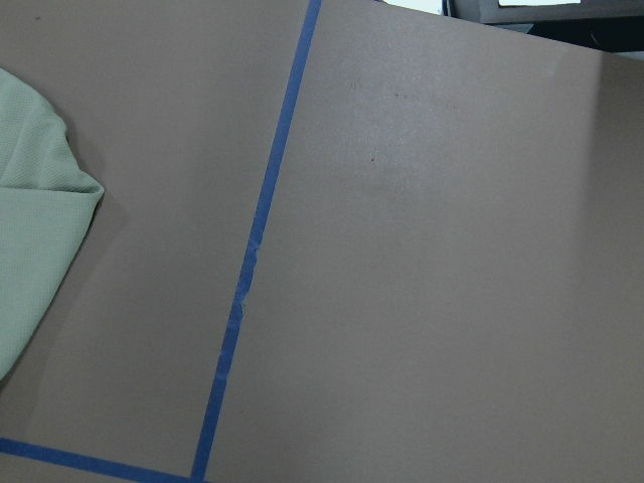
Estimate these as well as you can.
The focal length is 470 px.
**Question:** Estimate how far from the lens the point at x=63, y=205 is. Give it in inches.
**Answer:** Relative to the camera, the point at x=63, y=205 sits at a depth of 13.7 inches.

**Question:** Estimate how far from the lens the point at x=421, y=291 is. Give it in inches.
**Answer:** Relative to the camera, the point at x=421, y=291 sits at a depth of 14.2 inches.

**Question:** Estimate how far from the lens the point at x=289, y=144 is. Give it in inches.
**Answer:** Relative to the camera, the point at x=289, y=144 sits at a depth of 14.6 inches.

**Question:** Estimate how far from the lens the point at x=199, y=312 is. Give it in inches.
**Answer:** Relative to the camera, the point at x=199, y=312 sits at a depth of 13.8 inches.

**Question:** Estimate how far from the lens the point at x=178, y=134 is. Give it in inches.
**Answer:** Relative to the camera, the point at x=178, y=134 sits at a depth of 14.5 inches.

**Question:** Estimate how far from the lens the point at x=146, y=154 is. Give it in inches.
**Answer:** Relative to the camera, the point at x=146, y=154 sits at a depth of 14.4 inches.

